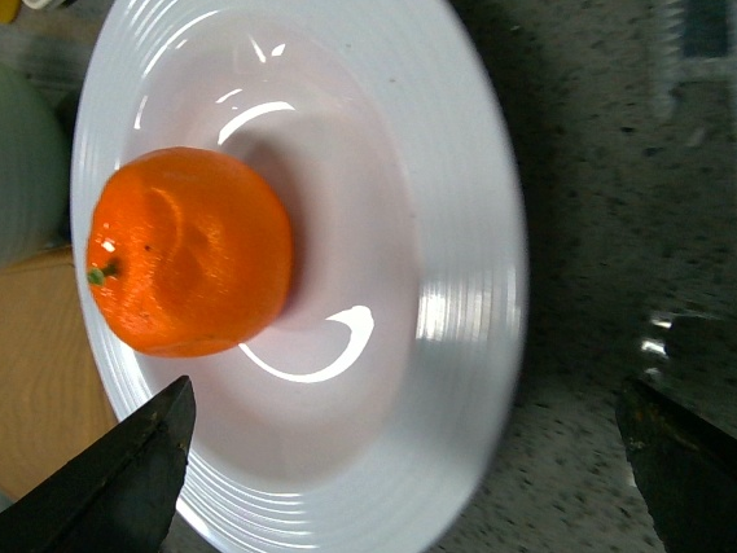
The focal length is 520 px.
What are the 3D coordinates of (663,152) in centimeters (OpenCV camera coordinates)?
(6.8, -2.9, 11.9)

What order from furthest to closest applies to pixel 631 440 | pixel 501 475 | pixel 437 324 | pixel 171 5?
1. pixel 171 5
2. pixel 501 475
3. pixel 437 324
4. pixel 631 440

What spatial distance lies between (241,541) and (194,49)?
7.08 inches

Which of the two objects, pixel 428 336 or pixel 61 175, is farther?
pixel 61 175

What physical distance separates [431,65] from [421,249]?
0.144 feet

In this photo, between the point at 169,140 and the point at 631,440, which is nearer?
the point at 631,440

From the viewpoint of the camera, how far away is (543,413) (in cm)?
14.6

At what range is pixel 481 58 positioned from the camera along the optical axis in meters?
0.144

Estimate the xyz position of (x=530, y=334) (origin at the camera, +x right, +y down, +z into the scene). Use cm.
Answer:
(4.5, 1.6, 14.6)

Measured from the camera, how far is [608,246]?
130 millimetres

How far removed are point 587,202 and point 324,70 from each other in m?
0.086

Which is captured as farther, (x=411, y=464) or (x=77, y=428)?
(x=77, y=428)

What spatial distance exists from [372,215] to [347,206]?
0.43 inches

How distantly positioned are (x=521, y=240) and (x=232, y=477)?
0.142m

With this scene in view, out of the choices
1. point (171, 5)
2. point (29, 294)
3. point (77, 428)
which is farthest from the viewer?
point (29, 294)

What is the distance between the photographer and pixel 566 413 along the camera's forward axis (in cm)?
14.1

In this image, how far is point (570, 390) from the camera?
0.459 feet

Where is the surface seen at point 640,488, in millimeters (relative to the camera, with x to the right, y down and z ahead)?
(50, 39, 96)

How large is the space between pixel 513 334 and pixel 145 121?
17.7cm

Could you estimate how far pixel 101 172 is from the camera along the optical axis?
0.734 ft

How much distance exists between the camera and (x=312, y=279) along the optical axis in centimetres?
18.6

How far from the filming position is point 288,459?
17.9 centimetres

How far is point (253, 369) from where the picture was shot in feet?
0.674
